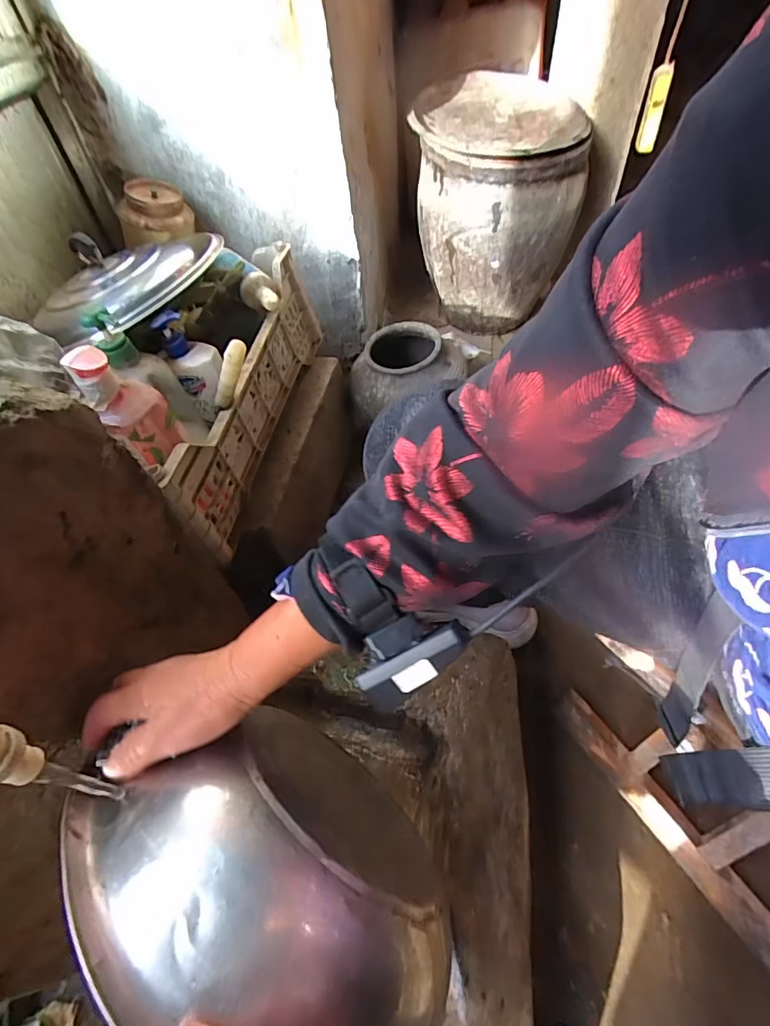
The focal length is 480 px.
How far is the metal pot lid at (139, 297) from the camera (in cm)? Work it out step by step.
Edge pixels: (34, 327), (223, 240)
Actual size: about 28.1 cm
Apparent size = sqrt((223 - 34)^2 + (327 - 240)^2) = 208 px
Distance = focal length * actual size / apparent size = 480 * 28.1 / 208 = 64.8 cm
